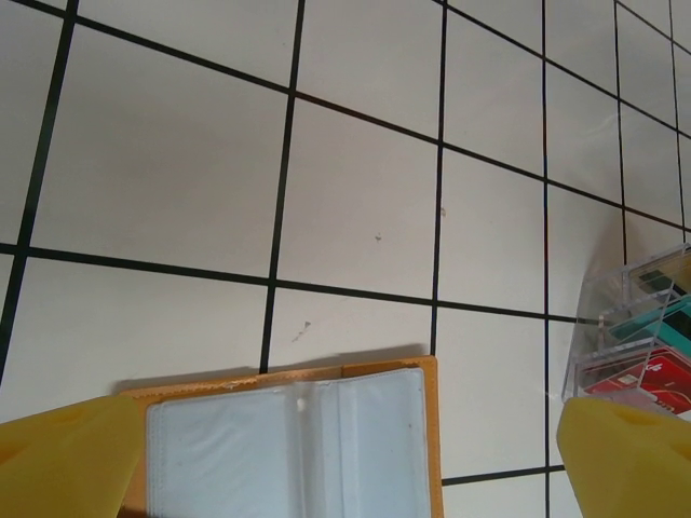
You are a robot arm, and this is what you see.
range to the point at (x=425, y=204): 255 millimeters
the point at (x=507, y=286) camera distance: 280 millimeters
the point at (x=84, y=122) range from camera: 175 millimeters
